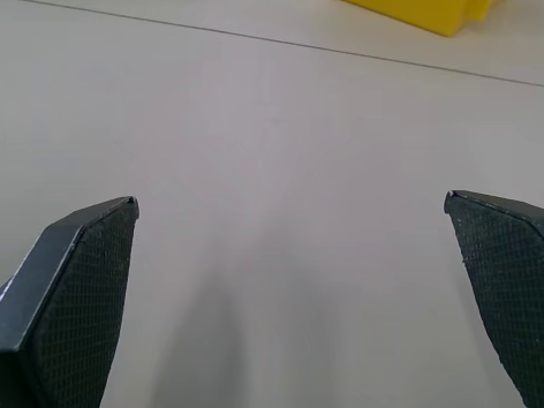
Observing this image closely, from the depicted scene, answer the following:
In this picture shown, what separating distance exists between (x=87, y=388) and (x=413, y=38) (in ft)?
0.91

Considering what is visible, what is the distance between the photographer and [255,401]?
11.3cm

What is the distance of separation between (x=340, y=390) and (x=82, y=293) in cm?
7.5

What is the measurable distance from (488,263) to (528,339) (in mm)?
17

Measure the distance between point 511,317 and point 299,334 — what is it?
6.0 centimetres

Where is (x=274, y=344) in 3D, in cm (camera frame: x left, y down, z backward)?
(-0.1, 3.8, -12.4)

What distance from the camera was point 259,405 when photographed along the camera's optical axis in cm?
11.3

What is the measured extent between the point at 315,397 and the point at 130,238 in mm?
61

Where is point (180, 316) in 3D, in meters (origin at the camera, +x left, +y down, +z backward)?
(0.025, 0.031, -0.125)

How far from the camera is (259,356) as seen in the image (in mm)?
121

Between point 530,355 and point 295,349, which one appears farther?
point 295,349

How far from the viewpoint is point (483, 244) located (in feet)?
0.30

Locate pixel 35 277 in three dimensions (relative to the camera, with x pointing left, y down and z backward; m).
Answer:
(0.034, 0.010, -0.063)

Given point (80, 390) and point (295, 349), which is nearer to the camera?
point (80, 390)

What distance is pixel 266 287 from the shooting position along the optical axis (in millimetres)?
136

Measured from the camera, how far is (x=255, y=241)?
147 mm

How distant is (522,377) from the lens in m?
0.08

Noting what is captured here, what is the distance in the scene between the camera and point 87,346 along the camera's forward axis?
6.9 centimetres

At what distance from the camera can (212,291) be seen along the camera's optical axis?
0.435ft

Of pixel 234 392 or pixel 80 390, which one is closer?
pixel 80 390

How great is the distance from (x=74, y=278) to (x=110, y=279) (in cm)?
1.4
